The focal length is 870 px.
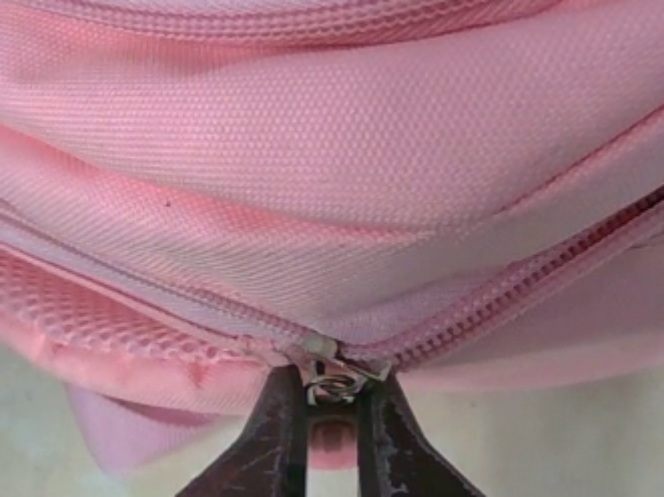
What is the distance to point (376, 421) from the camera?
0.114 meters

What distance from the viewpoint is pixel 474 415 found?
0.656 ft

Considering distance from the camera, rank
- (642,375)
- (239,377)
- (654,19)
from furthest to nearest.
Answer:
(642,375), (239,377), (654,19)

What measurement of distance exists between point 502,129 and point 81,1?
0.189 feet

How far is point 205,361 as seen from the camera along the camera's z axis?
6.36 inches

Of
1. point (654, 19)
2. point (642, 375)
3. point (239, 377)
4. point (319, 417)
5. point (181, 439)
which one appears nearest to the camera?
point (654, 19)

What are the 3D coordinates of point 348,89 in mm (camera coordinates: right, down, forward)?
(2, -20, 108)

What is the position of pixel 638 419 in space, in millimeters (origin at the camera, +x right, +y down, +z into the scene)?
(66, 37, 184)

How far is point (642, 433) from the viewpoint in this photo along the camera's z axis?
7.20 inches

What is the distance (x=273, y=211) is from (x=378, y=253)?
15 mm

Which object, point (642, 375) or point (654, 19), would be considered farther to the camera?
point (642, 375)

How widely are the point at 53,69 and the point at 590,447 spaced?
0.441 ft

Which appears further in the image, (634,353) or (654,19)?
(634,353)

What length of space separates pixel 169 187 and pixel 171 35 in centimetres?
2.1

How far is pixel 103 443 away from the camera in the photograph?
0.799 feet

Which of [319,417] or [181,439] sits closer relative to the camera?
[319,417]

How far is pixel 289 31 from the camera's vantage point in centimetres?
11.0

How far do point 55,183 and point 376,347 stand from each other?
56 mm

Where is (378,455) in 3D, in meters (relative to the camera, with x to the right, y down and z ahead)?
(0.005, 0.024, 0.102)

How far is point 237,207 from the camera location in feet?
0.393

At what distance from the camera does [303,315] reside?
12.9cm

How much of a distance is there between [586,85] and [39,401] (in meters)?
0.204

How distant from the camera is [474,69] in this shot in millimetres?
106
